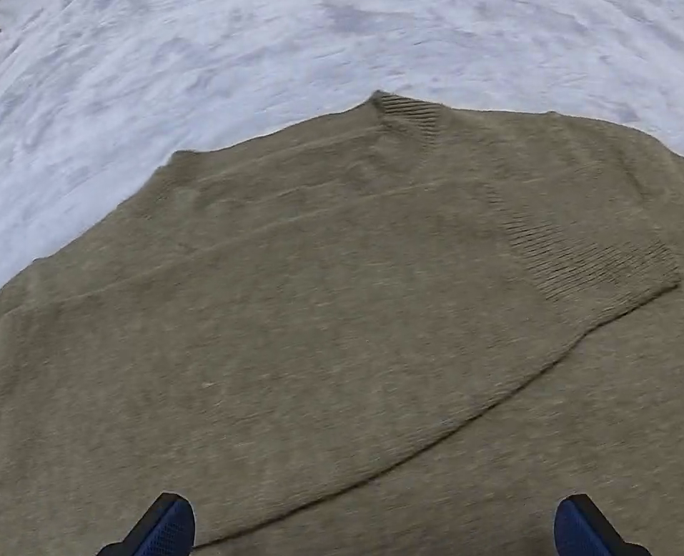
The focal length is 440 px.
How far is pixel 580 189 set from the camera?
20.3cm

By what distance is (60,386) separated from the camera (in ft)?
0.57

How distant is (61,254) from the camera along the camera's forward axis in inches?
8.92

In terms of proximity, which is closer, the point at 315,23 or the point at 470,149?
the point at 470,149

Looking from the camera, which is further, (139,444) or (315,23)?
(315,23)

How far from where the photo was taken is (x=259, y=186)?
0.735ft

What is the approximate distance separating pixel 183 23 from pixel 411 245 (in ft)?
1.14

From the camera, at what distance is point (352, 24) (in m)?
0.30

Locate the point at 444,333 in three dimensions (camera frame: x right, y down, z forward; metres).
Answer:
(0.039, 0.021, 0.164)

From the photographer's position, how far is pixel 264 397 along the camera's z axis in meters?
0.16

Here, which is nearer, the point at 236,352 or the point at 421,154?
the point at 236,352

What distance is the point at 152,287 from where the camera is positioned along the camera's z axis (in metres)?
0.20

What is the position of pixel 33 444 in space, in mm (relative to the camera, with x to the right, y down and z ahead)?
(-149, 69, 159)

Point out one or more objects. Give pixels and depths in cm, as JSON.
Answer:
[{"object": "olive-brown knitted sweater", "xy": [369, 326], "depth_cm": 16.7}, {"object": "pale lilac plush bedspread", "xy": [225, 26], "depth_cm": 33.3}]

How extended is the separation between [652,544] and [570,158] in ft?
0.64

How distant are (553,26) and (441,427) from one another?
1.095 feet

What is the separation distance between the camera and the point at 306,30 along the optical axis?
304mm

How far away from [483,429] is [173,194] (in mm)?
195
